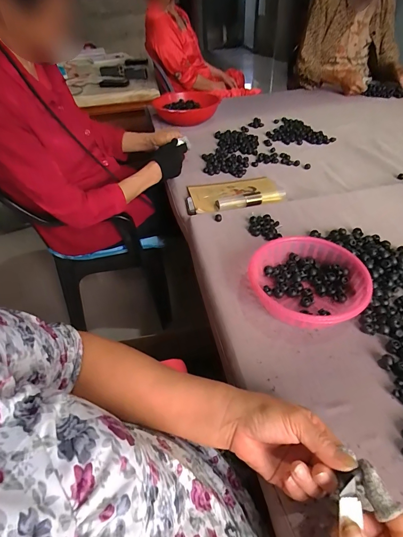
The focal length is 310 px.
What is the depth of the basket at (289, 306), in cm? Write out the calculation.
Edge pixels: (247, 278), (372, 279)
Real size ~ 18.9 cm
Size in the image = sqrt((372 - 247)**2 + (279 - 278)**2) = 125 px
Distance from the camera = focal length * real size / size in the image = 310 * 18.9 / 125 = 46.9 cm
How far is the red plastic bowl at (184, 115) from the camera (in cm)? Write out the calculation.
Edge pixels: (151, 102), (220, 102)
Real size ~ 24.6 cm
Size in the image = 220 - 151 = 69 px
Distance from the camera = focal length * real size / size in the image = 310 * 24.6 / 69 = 110.5 cm
